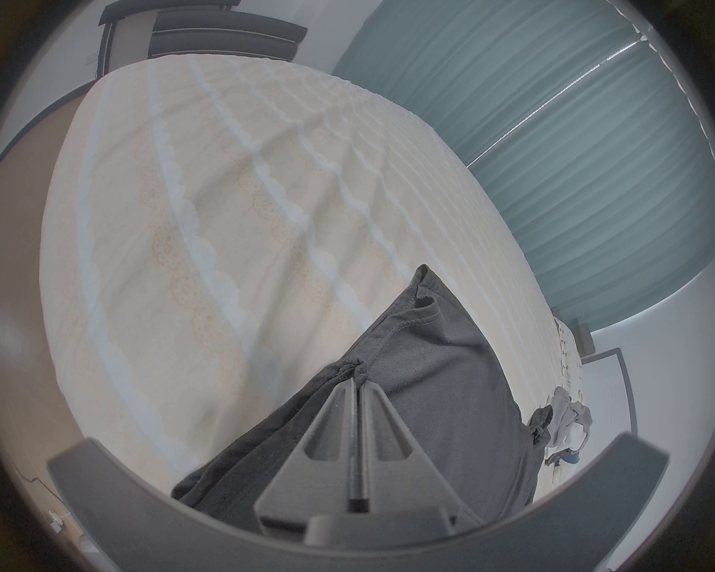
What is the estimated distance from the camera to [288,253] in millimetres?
133

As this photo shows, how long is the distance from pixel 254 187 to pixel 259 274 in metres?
0.08

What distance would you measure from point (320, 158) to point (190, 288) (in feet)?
0.62

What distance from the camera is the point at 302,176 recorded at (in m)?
0.17

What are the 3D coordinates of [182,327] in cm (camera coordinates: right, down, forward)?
(-9.5, 2.2, 8.2)

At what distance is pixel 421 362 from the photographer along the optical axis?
0.15 meters

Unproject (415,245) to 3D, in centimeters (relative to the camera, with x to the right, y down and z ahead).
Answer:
(7.2, -5.0, 22.9)

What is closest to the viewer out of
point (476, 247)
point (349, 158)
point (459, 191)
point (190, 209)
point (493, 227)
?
point (190, 209)

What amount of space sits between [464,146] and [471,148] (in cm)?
5.4

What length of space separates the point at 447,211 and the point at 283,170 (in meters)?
0.32

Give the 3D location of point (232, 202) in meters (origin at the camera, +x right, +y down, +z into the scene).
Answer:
(-0.093, -0.063, 0.123)

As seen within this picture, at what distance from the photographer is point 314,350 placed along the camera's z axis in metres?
0.12

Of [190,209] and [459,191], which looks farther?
[459,191]

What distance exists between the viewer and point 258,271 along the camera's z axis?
117 millimetres

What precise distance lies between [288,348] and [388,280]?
106 mm

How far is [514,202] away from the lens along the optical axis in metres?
1.09

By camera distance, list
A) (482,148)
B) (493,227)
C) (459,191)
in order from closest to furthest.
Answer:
(459,191), (493,227), (482,148)

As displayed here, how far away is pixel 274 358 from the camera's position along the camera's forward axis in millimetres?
103

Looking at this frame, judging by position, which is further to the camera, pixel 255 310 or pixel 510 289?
pixel 510 289

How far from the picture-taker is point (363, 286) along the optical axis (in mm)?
159

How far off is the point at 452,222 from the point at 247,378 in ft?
1.28

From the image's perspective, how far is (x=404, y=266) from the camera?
20.0 cm

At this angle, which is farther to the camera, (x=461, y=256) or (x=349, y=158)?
(x=461, y=256)
